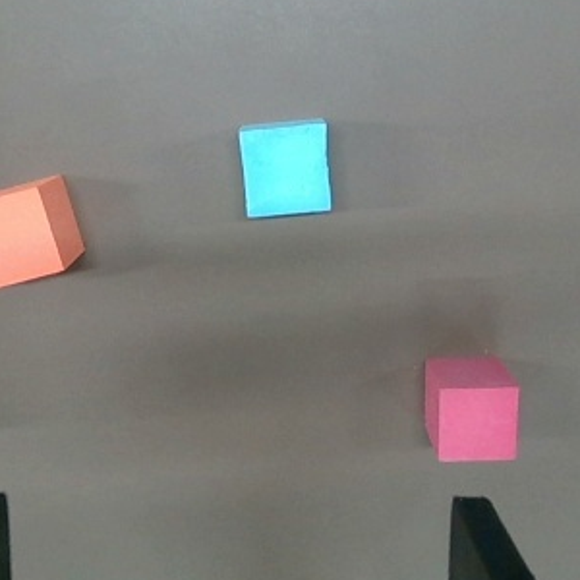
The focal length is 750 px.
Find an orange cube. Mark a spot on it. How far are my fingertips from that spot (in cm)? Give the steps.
Where the fingertips would meet: pixel (233, 514), depth ~ 16.4 cm
Orange cube: pixel (24, 232), depth ~ 51.9 cm
Ahead = object depth - fingertip depth = 51.9 - 16.4 = 35.5 cm
Right of the fingertips ~ -16.7 cm
Down from the fingertips ~ -6.1 cm
Straight-line distance = sqrt(ahead**2 + right**2 + down**2) = sqrt(35.5**2 + (-16.7)**2 + (-6.1)**2) = 39.7 cm
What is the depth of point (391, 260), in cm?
58.6
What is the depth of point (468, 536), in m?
0.134
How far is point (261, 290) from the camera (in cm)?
59.0
